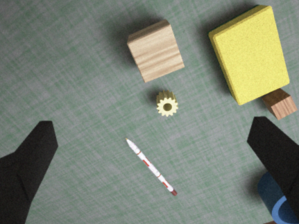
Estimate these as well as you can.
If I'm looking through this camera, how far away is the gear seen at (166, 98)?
26.4 centimetres
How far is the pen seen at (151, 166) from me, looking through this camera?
33.6 centimetres
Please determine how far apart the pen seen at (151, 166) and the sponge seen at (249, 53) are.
20.3 centimetres
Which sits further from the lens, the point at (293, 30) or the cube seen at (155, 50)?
the point at (293, 30)
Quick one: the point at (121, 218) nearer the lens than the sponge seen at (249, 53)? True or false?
false
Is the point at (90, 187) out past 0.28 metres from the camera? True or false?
true
